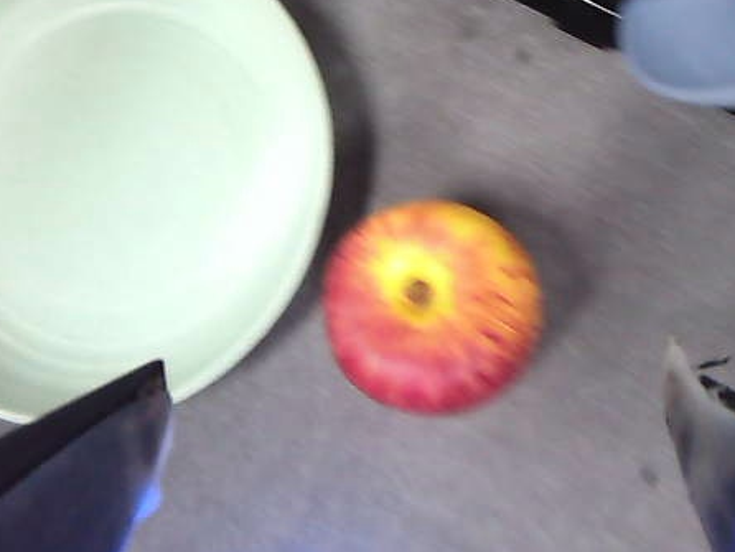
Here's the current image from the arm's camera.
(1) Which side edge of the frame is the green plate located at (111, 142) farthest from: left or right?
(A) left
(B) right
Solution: (B) right
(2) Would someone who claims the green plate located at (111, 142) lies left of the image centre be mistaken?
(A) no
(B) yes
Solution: (A) no
